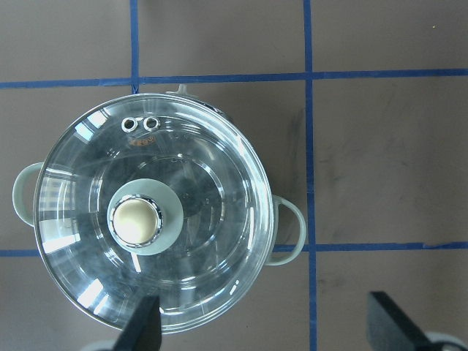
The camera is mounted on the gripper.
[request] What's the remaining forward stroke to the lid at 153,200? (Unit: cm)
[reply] Something like 13.2 cm.
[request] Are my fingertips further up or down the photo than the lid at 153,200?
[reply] The fingertips are further down in the photo.
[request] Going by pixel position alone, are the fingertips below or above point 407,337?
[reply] The fingertips appear above point 407,337 in the picture.
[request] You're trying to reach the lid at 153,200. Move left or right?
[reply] Should be left.
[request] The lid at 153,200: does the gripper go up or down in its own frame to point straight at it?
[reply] Go up.
